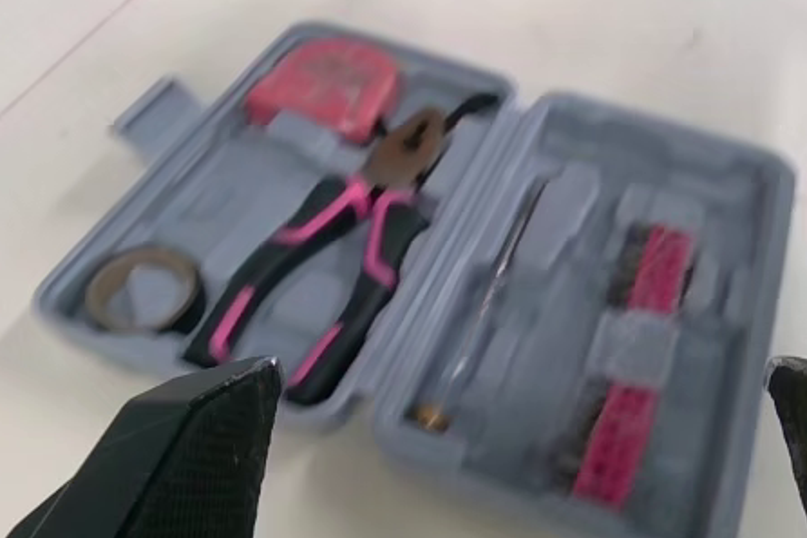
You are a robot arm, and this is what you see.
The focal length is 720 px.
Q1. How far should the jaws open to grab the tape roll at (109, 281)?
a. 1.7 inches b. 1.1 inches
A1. a.

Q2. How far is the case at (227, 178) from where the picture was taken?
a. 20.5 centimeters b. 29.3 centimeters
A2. b.

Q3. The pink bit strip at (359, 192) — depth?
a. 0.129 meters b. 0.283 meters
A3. b.

